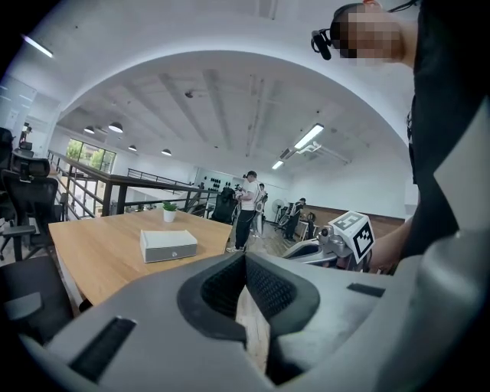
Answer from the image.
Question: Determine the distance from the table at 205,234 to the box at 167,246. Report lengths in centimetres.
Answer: 44.6 cm

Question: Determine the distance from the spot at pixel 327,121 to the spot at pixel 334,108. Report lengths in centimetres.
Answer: 41.4 cm

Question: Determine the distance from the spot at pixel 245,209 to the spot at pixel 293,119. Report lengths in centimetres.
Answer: 279.6 cm

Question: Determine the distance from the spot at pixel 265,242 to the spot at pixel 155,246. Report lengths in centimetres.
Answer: 313.5 cm

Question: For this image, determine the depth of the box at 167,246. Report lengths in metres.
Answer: 0.424 m

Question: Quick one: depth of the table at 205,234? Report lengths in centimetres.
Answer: 86.2 cm

